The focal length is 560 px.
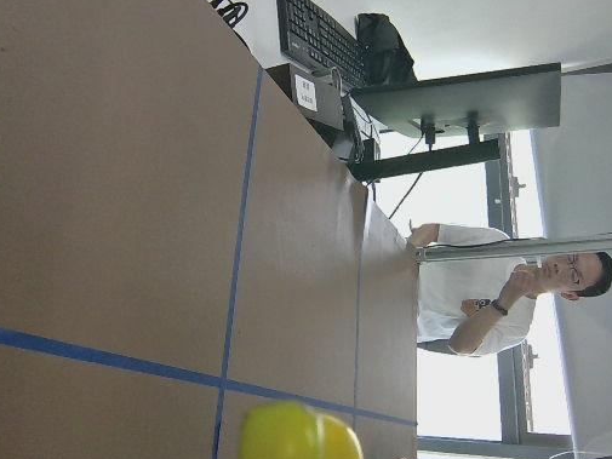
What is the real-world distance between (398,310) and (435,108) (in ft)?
1.404

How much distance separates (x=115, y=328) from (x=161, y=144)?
6.96 inches

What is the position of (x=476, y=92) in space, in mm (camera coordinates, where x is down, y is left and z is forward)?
(-224, -279, 934)

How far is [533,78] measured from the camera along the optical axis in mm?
871

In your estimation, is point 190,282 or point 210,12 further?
point 210,12

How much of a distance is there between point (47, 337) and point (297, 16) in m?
0.848

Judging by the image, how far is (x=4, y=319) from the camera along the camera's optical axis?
35.6 centimetres

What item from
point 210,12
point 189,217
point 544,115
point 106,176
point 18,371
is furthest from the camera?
point 544,115

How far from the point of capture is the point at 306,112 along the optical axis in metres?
0.933

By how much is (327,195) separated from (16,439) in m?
0.610

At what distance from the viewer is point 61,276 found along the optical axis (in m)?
0.402

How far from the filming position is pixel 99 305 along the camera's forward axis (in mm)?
434

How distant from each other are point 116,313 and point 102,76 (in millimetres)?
195

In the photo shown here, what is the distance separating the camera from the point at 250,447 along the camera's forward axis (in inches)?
5.17

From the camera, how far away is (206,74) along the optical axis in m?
0.599

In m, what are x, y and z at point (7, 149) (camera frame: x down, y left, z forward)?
(-0.054, 0.201, 0.369)

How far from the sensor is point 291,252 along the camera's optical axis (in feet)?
2.466

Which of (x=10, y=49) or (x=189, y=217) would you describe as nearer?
(x=10, y=49)

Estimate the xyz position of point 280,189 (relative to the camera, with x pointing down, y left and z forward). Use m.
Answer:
(-0.053, 0.034, 0.741)

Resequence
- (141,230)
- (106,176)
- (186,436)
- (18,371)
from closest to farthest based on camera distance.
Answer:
(18,371), (106,176), (141,230), (186,436)

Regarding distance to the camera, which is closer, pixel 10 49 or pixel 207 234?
pixel 10 49

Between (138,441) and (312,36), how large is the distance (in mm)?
875

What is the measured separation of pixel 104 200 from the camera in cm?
44.7
